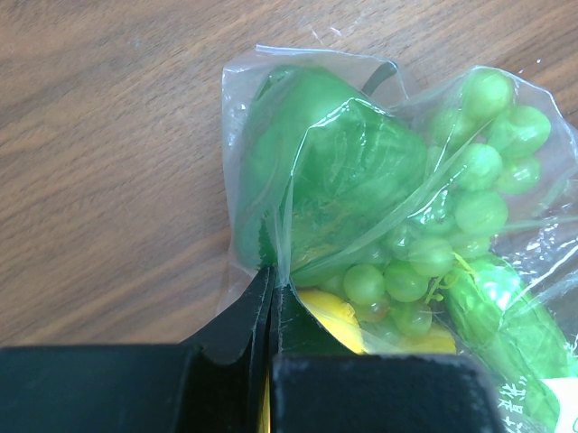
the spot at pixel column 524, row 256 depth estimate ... 20 cm
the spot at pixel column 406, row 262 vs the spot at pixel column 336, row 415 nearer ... the spot at pixel column 336, row 415
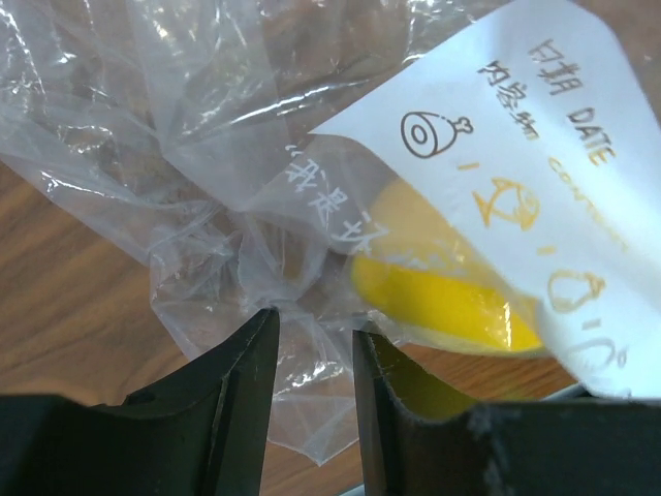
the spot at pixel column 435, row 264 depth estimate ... 12 cm
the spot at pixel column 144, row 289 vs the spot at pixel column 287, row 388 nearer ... the spot at pixel column 144, row 289
